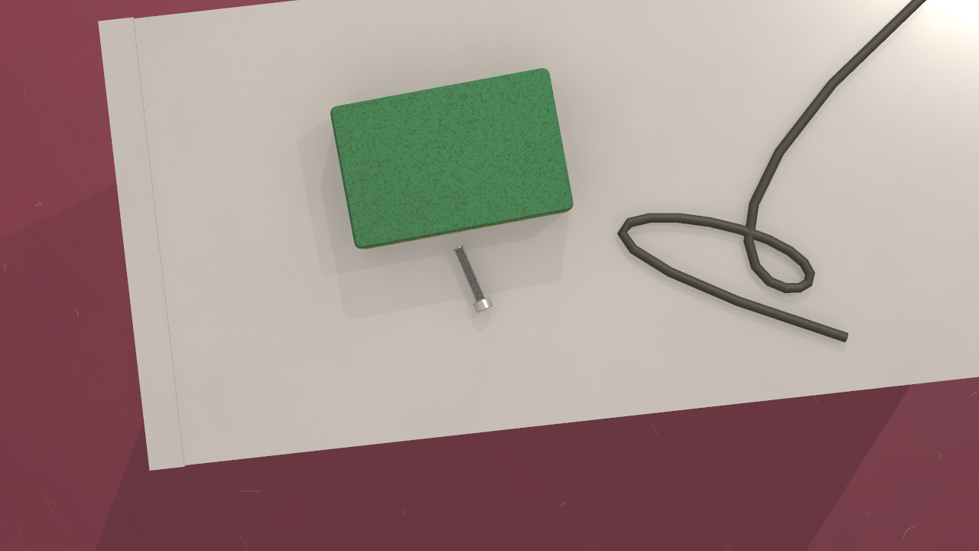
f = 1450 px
Pixel x=183, y=539 lies at a distance from the sponge at x=451, y=158 of about 54.6 centimeters.
The camera is separated from the bolt at x=473, y=282 by 61.8 centimeters.
From where the picture was taken, the sponge at x=451, y=158 is about 59.9 centimeters away.
The camera sees pixel x=559, y=26 at a depth of 62.2 centimeters.
Ranking pixel x=786, y=63 and pixel x=84, y=294 by depth, the farther comes out as pixel x=84, y=294.
Of pixel x=560, y=236 and pixel x=183, y=539, the one with the larger depth is pixel x=183, y=539.
The camera is separated from pixel x=317, y=396 by 62.4 centimeters.
